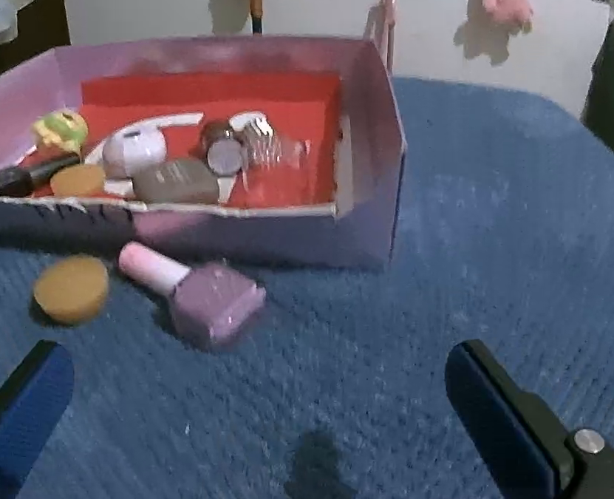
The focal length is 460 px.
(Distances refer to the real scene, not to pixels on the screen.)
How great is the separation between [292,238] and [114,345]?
9.5 centimetres

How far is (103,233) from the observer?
0.22 metres

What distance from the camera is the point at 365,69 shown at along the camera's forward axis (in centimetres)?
35.6

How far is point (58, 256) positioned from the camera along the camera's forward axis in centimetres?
22.8

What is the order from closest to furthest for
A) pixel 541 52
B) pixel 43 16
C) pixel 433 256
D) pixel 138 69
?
pixel 433 256
pixel 138 69
pixel 43 16
pixel 541 52

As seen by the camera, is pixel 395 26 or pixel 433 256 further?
pixel 395 26

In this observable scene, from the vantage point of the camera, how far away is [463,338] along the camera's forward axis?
0.19m

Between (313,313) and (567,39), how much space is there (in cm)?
148.4

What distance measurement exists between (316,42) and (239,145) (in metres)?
0.14

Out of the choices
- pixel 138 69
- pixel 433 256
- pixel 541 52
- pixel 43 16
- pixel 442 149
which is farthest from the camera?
pixel 541 52

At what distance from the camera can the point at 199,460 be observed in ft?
0.48

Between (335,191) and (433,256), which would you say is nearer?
(433,256)

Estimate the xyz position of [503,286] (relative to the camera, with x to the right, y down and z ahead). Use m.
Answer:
(0.102, 0.020, 0.220)

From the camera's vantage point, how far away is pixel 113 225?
211 mm

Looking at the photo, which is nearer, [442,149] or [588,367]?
[588,367]

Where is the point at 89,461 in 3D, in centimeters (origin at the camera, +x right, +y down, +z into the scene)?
(-7.7, 8.0, 13.9)

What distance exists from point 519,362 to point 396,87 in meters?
0.36

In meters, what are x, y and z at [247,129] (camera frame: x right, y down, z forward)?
(-0.040, -0.082, 0.301)

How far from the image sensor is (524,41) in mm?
1216

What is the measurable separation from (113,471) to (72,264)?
106 mm

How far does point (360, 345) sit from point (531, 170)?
22.6cm

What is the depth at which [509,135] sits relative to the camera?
0.37 metres

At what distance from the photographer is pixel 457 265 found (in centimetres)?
23.2
